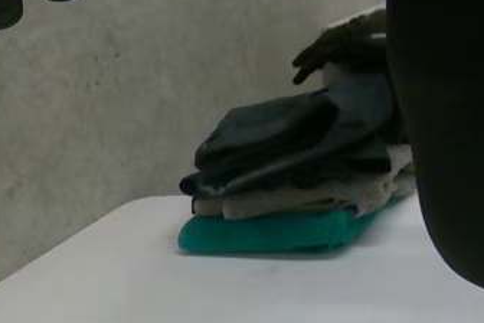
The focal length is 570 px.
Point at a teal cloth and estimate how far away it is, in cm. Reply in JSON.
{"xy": [275, 232], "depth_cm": 59.7}
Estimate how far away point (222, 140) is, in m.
0.636
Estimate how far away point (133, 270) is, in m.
0.691
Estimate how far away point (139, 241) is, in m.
0.781
